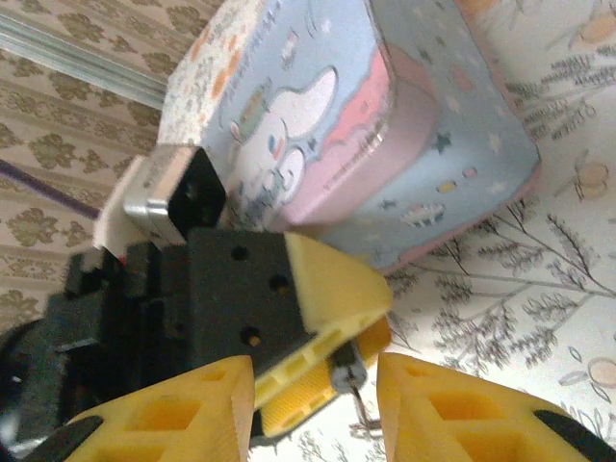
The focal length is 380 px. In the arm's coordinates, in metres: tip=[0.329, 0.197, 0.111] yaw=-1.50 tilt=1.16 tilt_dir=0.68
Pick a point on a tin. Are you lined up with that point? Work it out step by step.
Tin: at (385, 144)
Spot straight below the gripper: (506, 377)
Gap right in the image: about 0.024 m, after correcting for the viewing angle (in raw pixels, the point is left of the landing spot)
Gap up in the image: about 0.057 m
Image right, in the arm's axes = (cos(yaw), sin(yaw)) = (cos(-1.50), sin(-1.50)) = (0.071, -0.997)
Image up, in the arm's axes = (-sin(yaw), cos(yaw)) = (0.997, 0.071)
Move = gap right * image right + gap up * image up = 0.024 * (0.071, -0.997) + 0.057 * (0.997, 0.071) = (0.059, -0.020) m
Target = tip + move = (0.329, 0.197) + (0.059, -0.020) = (0.388, 0.177) m
Length of the move = sqrt(0.059^2 + (-0.020)^2) = 0.062 m
Lined up (within 0.02 m)? 0.062 >= 0.02, so no
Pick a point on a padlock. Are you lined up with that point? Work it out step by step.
Padlock: at (346, 370)
Spot straight below the gripper: (506, 377)
Gap right in the image: about -0.025 m
Gap up in the image: about 0.003 m
Image right, in the arm's axes = (cos(yaw), sin(yaw)) = (cos(-1.50), sin(-1.50)) = (0.071, -0.997)
Image up, in the arm's axes = (-sin(yaw), cos(yaw)) = (0.997, 0.071)
Move = gap right * image right + gap up * image up = -0.025 * (0.071, -0.997) + 0.003 * (0.997, 0.071) = (0.001, 0.025) m
Target = tip + move = (0.329, 0.197) + (0.001, 0.025) = (0.330, 0.222) m
Length of the move = sqrt(0.001^2 + 0.025^2) = 0.025 m
Lined up (within 0.02 m)? 0.025 >= 0.02, so no
